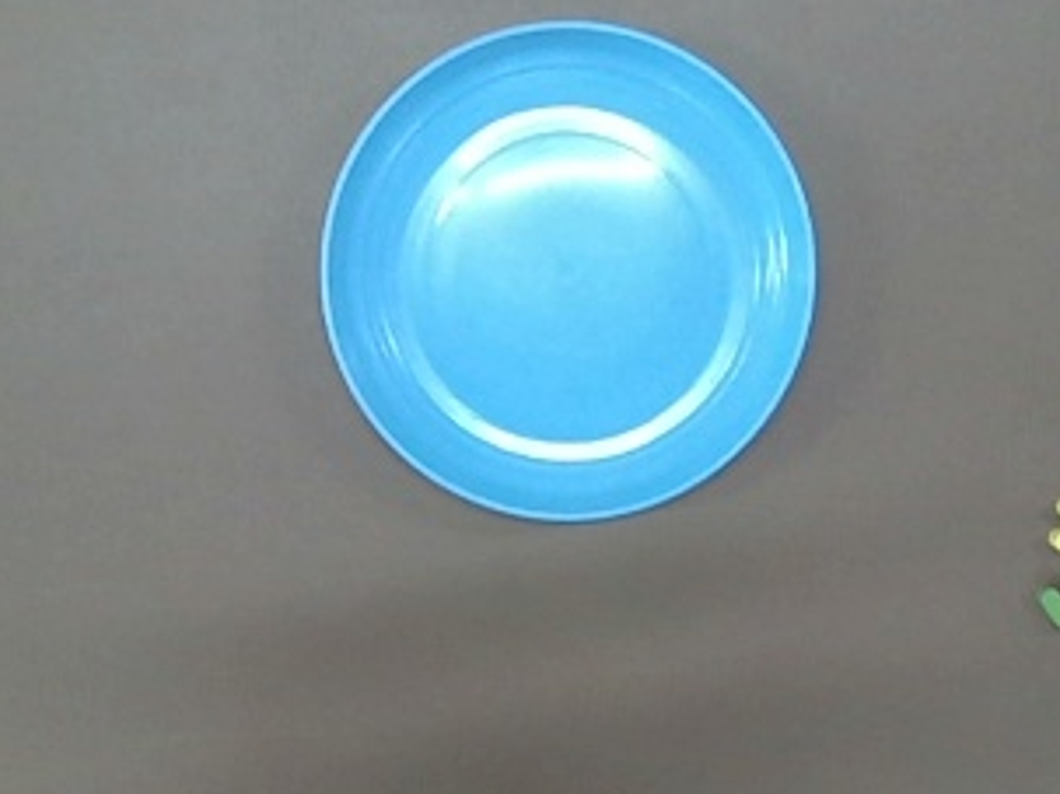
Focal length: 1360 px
(1) Looking at the picture, what's the actual width of the blue plate?
Solution: 196 mm.
(2) please estimate depth for the blue plate
Solution: 556 mm.
